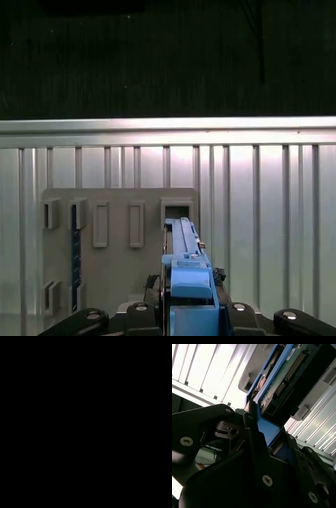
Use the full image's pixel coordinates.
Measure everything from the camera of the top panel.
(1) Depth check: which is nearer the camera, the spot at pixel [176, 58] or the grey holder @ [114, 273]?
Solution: The grey holder @ [114, 273].
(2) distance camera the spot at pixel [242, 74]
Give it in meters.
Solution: 1.175 meters.
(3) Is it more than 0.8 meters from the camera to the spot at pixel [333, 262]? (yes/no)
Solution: No.
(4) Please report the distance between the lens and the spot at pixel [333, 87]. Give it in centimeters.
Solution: 117.0 centimeters.
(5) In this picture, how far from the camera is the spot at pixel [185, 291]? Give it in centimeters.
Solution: 11.8 centimeters.
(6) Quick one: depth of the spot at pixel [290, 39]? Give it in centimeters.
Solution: 117.2 centimeters.
